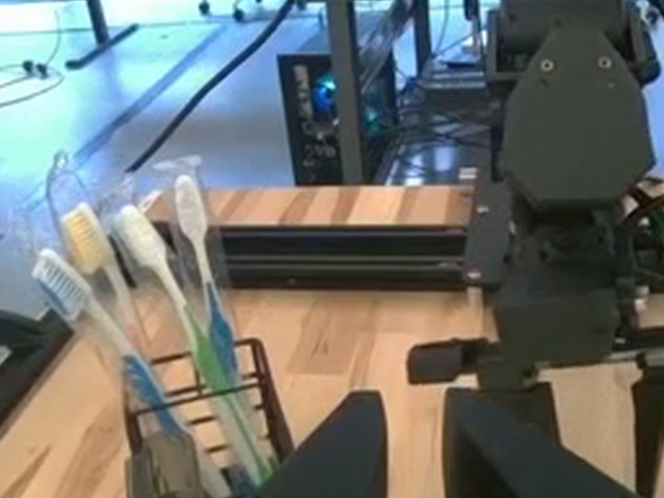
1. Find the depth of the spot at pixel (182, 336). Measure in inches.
About 17.5 inches.
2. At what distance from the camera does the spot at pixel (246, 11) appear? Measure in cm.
Around 460.6 centimetres.
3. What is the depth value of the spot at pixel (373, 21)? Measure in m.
Looks like 2.565 metres.
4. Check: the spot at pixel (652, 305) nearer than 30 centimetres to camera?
No
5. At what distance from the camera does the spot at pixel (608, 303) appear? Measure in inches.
That's 13.9 inches.
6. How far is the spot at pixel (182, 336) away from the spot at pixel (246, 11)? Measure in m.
About 4.387 metres, straight-line.
